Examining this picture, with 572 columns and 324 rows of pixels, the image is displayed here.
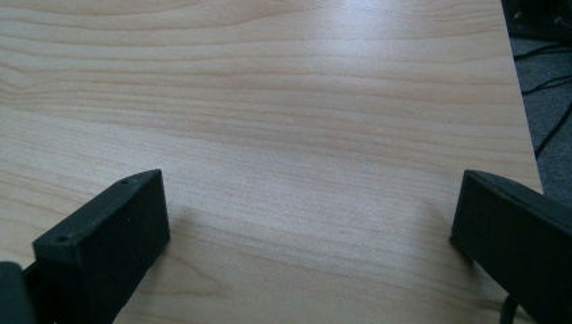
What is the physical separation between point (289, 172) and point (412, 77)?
7.3cm

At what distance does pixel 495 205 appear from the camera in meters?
0.073

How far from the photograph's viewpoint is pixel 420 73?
0.133 m

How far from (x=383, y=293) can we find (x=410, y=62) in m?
0.102

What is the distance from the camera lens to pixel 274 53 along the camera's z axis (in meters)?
0.140

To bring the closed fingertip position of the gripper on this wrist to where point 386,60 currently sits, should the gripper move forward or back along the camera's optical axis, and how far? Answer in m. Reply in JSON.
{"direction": "forward", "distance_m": 0.024}

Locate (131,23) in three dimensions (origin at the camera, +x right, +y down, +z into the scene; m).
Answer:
(-0.080, -0.073, 0.152)

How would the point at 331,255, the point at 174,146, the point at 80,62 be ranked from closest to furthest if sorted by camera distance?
the point at 331,255 → the point at 174,146 → the point at 80,62

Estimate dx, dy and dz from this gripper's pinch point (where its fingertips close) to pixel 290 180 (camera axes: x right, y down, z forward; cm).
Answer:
(-0.7, -0.2, -0.1)

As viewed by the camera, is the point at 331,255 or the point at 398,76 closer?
the point at 331,255

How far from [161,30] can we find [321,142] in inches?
4.04

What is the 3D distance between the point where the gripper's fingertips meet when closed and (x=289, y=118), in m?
0.030

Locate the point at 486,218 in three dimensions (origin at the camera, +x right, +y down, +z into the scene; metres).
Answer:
(0.053, 0.014, 0.076)

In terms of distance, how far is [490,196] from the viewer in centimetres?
7.4

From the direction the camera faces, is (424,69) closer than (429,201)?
No

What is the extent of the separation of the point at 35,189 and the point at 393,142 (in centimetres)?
13.9

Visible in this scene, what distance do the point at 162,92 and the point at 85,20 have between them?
0.229ft

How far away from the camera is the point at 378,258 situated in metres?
0.098

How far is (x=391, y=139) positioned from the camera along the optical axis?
117 millimetres

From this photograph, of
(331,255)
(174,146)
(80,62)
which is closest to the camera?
(331,255)

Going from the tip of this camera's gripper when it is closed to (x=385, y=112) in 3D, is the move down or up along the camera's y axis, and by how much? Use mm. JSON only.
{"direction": "up", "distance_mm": 29}

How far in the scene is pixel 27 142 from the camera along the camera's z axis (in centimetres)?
11.9

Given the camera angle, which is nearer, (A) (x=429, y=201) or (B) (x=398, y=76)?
(A) (x=429, y=201)

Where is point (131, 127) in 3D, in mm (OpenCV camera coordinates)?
(-65, -15, 123)

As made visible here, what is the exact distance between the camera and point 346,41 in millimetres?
142

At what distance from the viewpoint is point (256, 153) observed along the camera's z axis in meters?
0.117

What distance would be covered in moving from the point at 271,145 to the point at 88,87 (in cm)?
9.1
